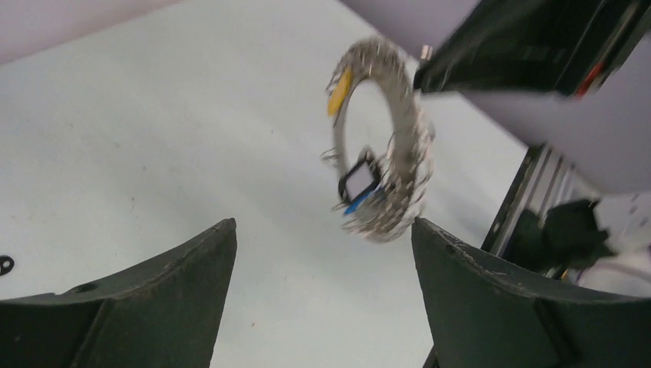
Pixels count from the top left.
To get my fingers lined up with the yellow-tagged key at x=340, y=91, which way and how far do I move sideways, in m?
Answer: Right 0.011 m
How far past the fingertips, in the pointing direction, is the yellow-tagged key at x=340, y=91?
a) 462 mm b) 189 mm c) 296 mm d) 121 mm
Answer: d) 121 mm
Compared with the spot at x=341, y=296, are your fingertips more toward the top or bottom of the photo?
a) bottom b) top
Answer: b) top
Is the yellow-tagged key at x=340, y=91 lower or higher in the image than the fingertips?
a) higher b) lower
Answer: a) higher
